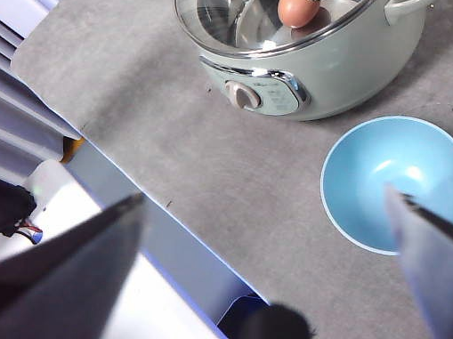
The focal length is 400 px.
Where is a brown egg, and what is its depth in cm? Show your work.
Position in the image: (296, 10)
Endpoints: (277, 7), (310, 0)
Apparent size = √((310 - 277)² + (7 - 0)²) = 34 px
Real size ≈ 3.7 cm
Distance = focal length · real size / apparent size = 400 · 3.7 / 34 = 43.5 cm
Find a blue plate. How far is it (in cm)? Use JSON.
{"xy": [406, 152], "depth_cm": 37.2}
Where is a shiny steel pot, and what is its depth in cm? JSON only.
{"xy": [312, 71], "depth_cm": 35.3}
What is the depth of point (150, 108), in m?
0.56
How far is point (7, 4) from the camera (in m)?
1.32
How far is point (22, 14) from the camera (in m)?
1.37
